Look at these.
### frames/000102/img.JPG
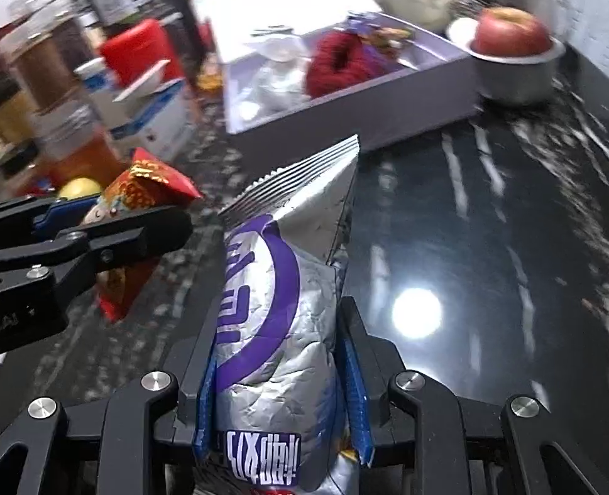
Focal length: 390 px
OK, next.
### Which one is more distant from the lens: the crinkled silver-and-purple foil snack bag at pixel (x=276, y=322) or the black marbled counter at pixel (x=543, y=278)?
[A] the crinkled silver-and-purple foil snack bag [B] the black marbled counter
B

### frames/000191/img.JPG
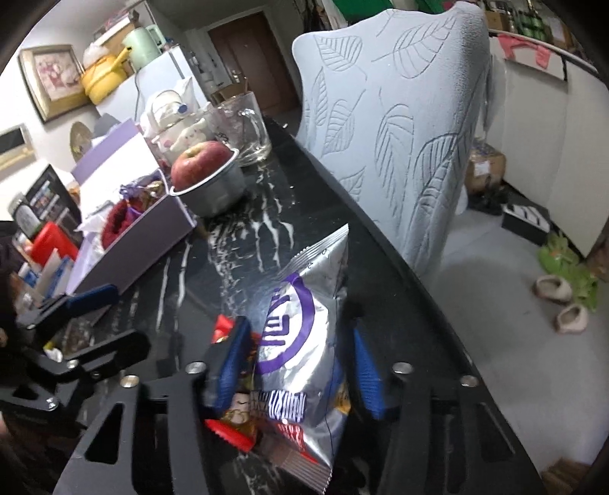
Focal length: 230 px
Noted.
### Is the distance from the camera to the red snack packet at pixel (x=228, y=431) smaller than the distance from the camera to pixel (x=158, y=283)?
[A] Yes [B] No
A

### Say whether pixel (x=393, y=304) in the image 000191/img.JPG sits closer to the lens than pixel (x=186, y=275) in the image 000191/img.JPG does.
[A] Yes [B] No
A

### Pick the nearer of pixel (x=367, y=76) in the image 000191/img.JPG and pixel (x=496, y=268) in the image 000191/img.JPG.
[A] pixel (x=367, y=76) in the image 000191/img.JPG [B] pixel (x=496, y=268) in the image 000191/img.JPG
A

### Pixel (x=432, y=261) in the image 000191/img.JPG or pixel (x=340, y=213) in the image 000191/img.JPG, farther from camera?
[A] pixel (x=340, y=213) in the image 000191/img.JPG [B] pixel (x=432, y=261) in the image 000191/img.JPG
B

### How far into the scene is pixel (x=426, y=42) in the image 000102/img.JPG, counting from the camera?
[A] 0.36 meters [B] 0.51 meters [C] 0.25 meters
A

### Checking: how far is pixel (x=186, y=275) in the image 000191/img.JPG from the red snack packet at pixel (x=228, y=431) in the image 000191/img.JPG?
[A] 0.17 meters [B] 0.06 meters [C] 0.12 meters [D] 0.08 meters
A

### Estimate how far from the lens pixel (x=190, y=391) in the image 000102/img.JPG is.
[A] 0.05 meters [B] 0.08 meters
B

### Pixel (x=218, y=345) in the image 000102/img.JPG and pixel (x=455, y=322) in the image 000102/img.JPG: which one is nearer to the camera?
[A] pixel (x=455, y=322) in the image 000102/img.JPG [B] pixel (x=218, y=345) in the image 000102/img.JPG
B

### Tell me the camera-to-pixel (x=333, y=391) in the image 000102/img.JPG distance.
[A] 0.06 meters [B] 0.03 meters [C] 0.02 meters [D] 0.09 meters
D

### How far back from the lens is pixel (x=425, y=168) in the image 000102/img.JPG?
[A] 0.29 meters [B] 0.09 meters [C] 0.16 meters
A

